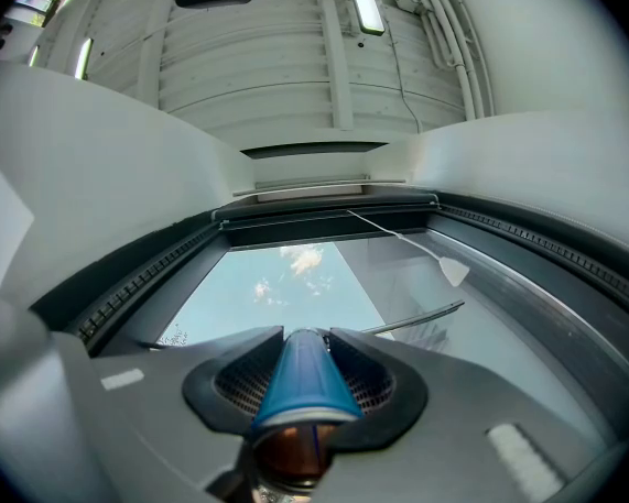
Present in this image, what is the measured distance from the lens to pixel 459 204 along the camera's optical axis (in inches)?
15.84

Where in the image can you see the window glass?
(281, 270)

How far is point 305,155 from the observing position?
40.29 inches

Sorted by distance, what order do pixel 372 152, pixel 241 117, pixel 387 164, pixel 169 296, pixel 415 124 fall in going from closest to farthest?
pixel 169 296, pixel 387 164, pixel 372 152, pixel 241 117, pixel 415 124

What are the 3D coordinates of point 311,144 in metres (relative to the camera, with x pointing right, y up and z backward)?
(-0.021, 0.797, -1.113)

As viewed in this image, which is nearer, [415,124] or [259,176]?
[259,176]

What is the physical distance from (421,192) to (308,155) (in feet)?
2.50

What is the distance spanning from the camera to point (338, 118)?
3.471 ft

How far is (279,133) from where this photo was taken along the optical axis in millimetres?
1021

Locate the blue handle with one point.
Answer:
[302,375]

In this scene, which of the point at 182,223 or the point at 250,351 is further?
the point at 182,223

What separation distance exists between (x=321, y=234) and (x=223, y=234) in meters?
0.27

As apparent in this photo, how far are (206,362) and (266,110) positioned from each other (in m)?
1.63

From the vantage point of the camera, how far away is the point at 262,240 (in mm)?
454

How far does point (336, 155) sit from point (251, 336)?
3.978 feet

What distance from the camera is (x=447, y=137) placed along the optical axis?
0.40m

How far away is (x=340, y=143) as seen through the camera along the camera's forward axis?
3.698 feet

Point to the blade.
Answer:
(420, 320)

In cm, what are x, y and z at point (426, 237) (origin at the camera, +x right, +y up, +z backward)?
(38.2, 4.6, -50.8)

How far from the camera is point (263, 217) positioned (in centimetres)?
41.9
